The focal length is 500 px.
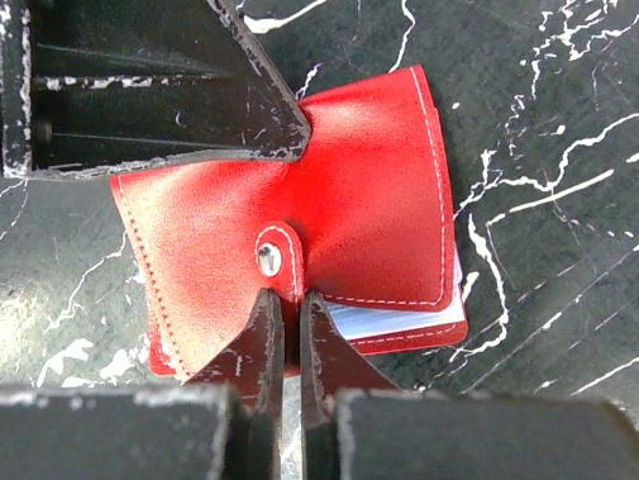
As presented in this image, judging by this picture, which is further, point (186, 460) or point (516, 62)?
point (516, 62)

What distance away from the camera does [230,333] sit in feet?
0.48

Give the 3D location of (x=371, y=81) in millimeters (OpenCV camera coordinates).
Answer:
(16, -48, 150)

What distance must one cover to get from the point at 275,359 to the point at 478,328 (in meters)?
0.08

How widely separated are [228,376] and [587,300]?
107 millimetres

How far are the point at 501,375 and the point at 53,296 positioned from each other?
16.5cm

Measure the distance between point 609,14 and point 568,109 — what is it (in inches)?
1.09

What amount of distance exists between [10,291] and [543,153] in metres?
0.20

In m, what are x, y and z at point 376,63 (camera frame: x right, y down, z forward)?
(0.018, -0.055, 0.157)

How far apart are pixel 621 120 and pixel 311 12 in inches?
3.87

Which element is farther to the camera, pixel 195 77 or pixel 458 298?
pixel 458 298

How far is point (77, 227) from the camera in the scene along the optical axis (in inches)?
7.37

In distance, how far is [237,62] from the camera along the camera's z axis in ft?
0.40

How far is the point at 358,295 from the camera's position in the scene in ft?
0.48

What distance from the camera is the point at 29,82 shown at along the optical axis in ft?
0.30

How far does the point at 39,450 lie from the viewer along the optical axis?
3.1 cm

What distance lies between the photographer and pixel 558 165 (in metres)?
0.14

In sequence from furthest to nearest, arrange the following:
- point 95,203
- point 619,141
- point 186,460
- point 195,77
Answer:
point 95,203
point 619,141
point 195,77
point 186,460

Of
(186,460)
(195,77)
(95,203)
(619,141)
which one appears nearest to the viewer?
(186,460)

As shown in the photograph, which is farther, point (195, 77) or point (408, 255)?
point (408, 255)

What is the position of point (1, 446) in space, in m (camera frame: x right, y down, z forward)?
(-0.021, 0.013, 0.031)

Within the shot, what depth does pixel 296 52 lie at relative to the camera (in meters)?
0.16

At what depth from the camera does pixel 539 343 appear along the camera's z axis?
0.474 feet
